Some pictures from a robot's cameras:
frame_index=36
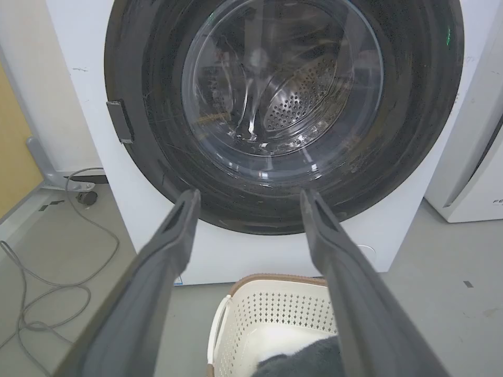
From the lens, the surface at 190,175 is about forty-four centimetres away.
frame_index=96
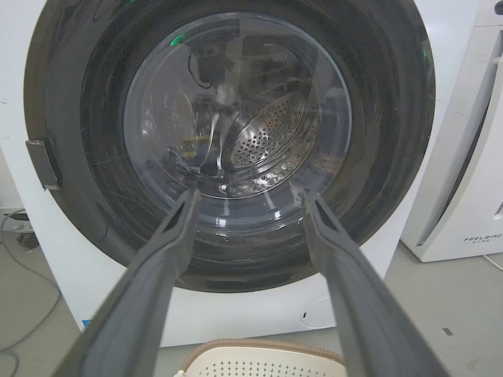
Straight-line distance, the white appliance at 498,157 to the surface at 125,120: eighty-four centimetres.
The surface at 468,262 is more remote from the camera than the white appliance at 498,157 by twenty-two centimetres.
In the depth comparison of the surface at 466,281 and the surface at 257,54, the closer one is the surface at 257,54.
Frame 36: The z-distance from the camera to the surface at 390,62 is thirty-six centimetres.
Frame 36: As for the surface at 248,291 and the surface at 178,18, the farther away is the surface at 248,291.
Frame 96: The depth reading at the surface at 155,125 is thirty-five centimetres.
